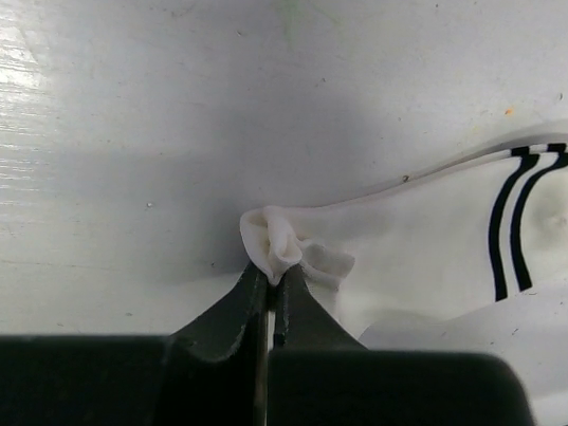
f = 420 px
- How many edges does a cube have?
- Twelve edges.
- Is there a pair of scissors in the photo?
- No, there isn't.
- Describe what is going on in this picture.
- A dark gripper reaches in from the bottom edge and pinches a bunched-up end of white fabric. The fabric stretches off to the right and has two black stripes across it. It rests on a pale, slightly marked surface.
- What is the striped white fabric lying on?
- It is lying on a pale, scuffed surface.
- Need the farther of the white sock near 434,247 and point 142,31 from the camera.
- the white sock near 434,247
